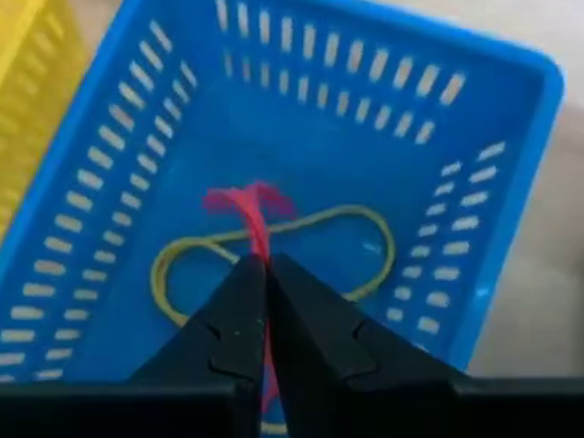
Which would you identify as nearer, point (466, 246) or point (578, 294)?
point (466, 246)

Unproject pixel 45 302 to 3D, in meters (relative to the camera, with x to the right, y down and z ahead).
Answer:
(-0.074, 0.025, 0.138)

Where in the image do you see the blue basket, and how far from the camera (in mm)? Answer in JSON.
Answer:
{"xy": [126, 171], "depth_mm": 154}

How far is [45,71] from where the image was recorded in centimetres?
15.0

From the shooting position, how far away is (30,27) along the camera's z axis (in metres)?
0.130

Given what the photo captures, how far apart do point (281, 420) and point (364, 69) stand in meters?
0.115

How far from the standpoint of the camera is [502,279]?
174 mm

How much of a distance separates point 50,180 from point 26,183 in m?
0.063

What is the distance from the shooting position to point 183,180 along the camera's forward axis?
0.177m

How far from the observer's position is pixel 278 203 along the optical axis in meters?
0.175

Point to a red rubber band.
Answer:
(251,218)

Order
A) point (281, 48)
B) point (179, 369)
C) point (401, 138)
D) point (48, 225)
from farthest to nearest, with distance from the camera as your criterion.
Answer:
1. point (401, 138)
2. point (281, 48)
3. point (48, 225)
4. point (179, 369)

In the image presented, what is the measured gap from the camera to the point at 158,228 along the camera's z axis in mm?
174

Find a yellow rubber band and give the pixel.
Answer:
(353,233)

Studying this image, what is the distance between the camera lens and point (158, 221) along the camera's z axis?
0.174m

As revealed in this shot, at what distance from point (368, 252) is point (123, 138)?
90mm

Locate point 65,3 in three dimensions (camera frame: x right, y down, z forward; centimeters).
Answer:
(-7.2, -6.8, 14.4)

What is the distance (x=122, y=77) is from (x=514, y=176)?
0.105 meters

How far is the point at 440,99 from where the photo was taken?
0.146 meters

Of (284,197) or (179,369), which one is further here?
(284,197)
